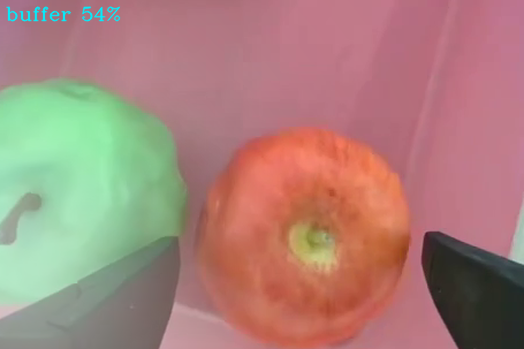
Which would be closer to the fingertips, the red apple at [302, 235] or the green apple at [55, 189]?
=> The red apple.
